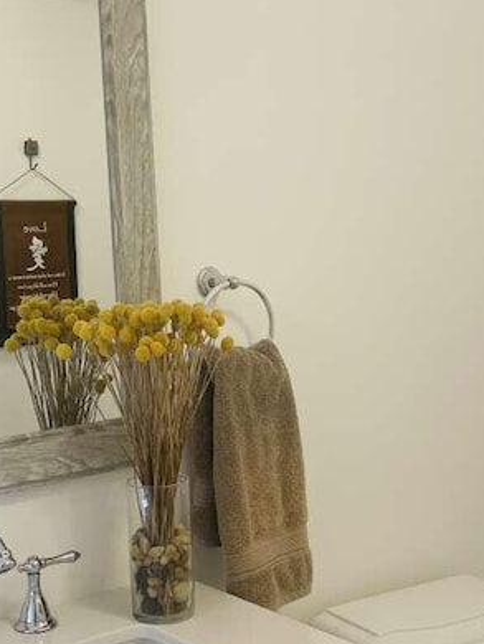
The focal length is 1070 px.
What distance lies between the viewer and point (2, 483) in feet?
5.26

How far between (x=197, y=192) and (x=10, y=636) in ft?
2.58

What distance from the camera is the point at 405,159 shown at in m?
2.18

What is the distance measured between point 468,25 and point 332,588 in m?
1.19

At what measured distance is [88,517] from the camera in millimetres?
1721

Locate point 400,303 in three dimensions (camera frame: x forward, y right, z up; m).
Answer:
(2.19, 0.32, 0.04)

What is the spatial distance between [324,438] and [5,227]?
2.52ft

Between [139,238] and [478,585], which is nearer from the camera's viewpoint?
[139,238]

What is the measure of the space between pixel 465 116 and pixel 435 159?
0.13 metres

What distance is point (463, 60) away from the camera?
2285 mm

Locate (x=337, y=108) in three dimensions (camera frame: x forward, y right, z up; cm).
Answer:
(206, 18, 41)

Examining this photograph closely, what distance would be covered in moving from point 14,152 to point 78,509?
572 millimetres

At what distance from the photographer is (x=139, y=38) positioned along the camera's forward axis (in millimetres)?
1734

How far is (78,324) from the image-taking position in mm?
1560

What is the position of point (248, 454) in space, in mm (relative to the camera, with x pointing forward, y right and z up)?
(1762, 10, -217)

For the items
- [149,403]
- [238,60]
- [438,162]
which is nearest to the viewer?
[149,403]

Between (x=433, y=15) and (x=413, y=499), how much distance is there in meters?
0.99

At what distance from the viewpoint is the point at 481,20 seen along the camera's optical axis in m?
2.31

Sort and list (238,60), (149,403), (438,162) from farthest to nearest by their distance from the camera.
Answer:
1. (438,162)
2. (238,60)
3. (149,403)

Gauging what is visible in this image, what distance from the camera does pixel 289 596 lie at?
180 centimetres

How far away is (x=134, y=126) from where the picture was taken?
5.69ft

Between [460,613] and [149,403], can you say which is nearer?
[149,403]

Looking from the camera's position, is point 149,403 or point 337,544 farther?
point 337,544
